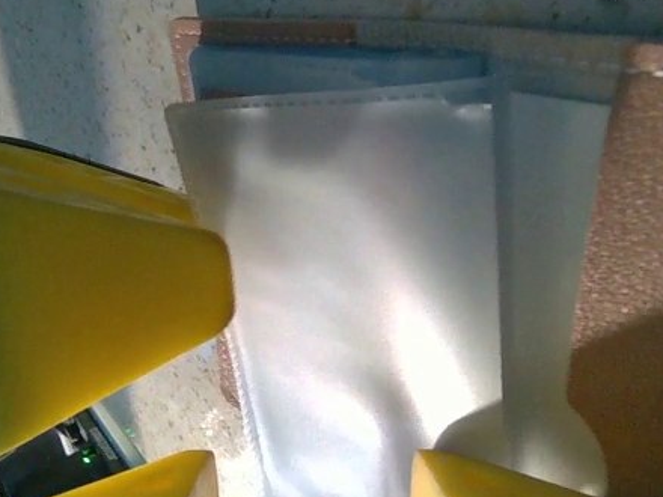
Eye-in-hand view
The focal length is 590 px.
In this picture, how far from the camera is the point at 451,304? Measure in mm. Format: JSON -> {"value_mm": 89}
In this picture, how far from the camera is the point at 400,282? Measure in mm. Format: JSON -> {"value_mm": 94}
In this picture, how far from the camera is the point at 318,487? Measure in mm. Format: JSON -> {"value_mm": 142}
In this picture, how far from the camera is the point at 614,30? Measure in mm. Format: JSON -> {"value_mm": 63}
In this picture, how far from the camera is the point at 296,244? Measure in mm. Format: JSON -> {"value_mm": 111}
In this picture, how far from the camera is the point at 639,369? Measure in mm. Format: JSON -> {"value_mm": 70}
